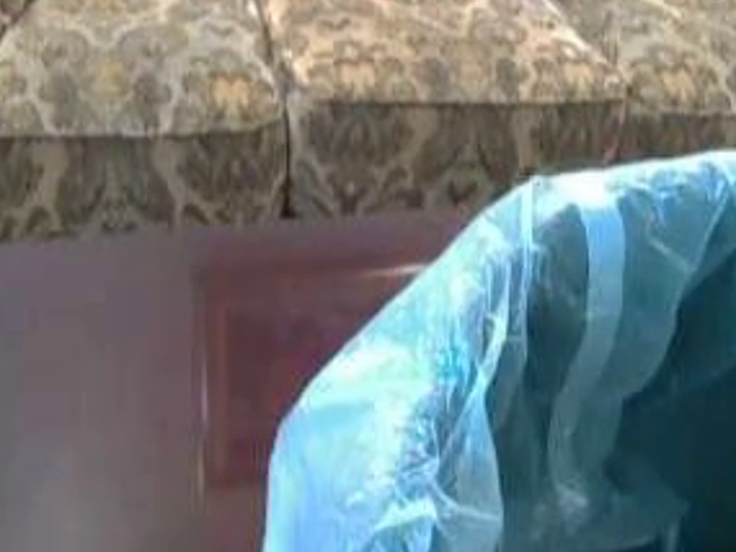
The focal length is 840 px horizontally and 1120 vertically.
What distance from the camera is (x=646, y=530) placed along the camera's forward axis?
0.29 meters

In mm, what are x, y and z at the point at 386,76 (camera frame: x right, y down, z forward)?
(23, -225, 1285)

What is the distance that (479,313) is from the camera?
220 mm

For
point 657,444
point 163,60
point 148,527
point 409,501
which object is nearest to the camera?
point 409,501

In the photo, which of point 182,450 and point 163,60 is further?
point 163,60

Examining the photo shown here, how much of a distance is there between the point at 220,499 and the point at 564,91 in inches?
35.05

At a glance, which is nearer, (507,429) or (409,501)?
(409,501)

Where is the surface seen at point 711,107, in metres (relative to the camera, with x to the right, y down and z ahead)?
(0.553, -0.204, 1.408)

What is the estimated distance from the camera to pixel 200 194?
124.3 centimetres

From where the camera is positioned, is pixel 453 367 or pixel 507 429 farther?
pixel 507 429

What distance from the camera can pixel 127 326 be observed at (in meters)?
0.77

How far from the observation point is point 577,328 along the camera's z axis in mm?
243

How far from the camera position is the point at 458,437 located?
20.8cm

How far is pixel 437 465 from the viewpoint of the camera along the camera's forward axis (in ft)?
0.67

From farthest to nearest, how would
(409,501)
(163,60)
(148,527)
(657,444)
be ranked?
(163,60)
(148,527)
(657,444)
(409,501)

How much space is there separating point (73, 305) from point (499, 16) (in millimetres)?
907

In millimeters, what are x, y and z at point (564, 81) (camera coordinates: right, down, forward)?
(301, -226, 1343)

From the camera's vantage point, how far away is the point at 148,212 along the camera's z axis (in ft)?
4.04

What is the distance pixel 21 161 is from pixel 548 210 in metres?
1.08

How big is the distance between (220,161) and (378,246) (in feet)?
1.38

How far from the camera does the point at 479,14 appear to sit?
1442 mm

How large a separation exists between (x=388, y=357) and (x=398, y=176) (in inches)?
42.98

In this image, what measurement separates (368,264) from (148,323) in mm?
230
